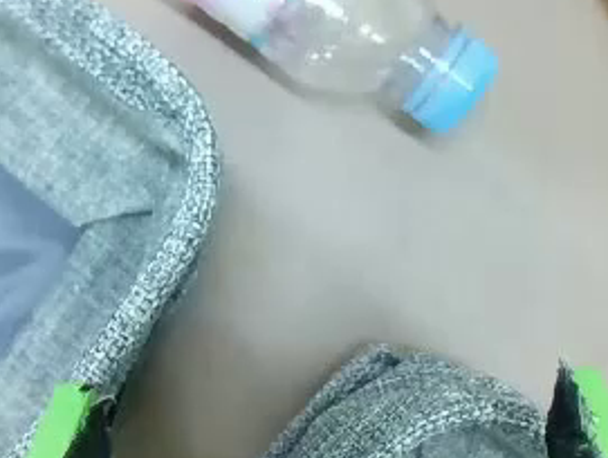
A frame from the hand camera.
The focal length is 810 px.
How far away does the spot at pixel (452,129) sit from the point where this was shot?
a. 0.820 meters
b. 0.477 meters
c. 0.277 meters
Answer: c
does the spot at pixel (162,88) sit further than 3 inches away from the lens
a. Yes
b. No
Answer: a
